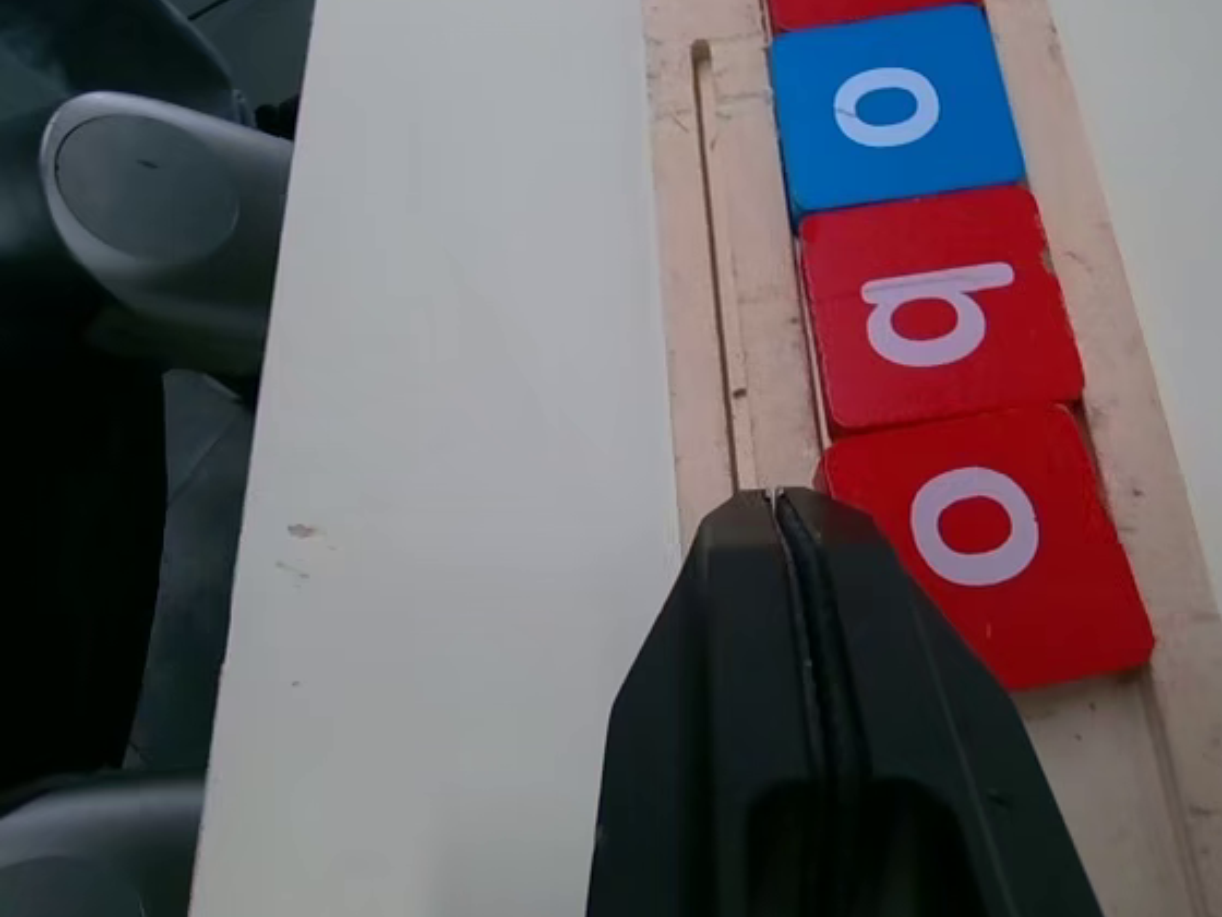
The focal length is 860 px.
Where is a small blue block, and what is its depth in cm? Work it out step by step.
Position in the image: (889, 101)
Endpoints: (779, 125), (1004, 91)
Span in pixels = sqrt((1004 - 779)^2 + (125 - 91)^2) = 228 px
Physical span ≈ 3.1 cm
Depth = focal length * physical span / span in pixels = 860 * 3.1 / 228 = 11.7 cm
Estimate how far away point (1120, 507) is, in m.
0.103
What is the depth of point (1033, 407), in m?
0.102
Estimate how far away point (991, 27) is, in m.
0.126
